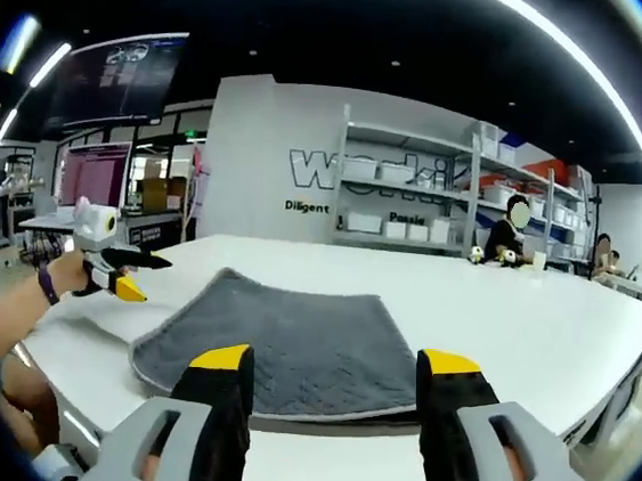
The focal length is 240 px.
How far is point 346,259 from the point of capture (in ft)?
3.178

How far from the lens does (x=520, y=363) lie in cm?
25.4

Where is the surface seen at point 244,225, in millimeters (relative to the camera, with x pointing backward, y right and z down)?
(-2778, -908, -182)

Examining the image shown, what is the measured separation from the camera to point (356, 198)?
284.6 cm

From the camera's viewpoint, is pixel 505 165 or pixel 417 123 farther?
pixel 417 123

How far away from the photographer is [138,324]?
0.285 meters

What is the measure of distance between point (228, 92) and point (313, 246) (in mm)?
2506

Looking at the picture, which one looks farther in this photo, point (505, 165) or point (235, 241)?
point (505, 165)

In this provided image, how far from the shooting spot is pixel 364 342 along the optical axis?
0.322 metres

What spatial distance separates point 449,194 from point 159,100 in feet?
8.361

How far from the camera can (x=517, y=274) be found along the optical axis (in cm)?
93.4

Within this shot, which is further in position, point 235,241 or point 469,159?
point 469,159

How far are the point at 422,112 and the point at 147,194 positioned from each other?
12.732ft

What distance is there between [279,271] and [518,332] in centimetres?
64.1

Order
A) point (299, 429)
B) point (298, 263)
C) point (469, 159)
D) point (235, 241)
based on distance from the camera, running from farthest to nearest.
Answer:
point (469, 159) → point (235, 241) → point (298, 263) → point (299, 429)

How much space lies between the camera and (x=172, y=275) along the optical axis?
20.75 inches

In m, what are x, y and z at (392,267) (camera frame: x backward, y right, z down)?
(-0.893, 0.274, 0.103)

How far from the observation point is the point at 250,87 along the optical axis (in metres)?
2.457

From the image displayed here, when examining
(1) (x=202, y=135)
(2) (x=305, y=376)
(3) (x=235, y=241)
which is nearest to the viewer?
(2) (x=305, y=376)

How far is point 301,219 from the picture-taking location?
2.879 meters

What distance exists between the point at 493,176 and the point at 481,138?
2.996ft

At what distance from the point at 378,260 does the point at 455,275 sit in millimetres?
332

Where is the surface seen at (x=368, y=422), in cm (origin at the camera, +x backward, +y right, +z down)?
(-18.5, 4.5, 17.9)
